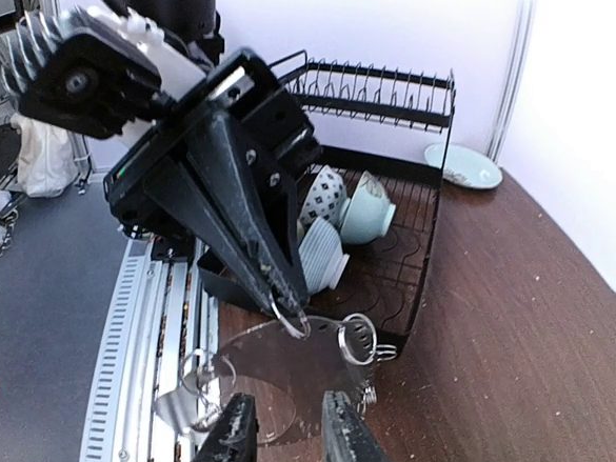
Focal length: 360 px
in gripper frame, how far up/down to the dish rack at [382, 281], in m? 0.190 metres down.
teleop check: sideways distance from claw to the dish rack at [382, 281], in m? 0.138 metres to the right.
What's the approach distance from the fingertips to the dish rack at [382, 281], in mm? 349 millimetres.
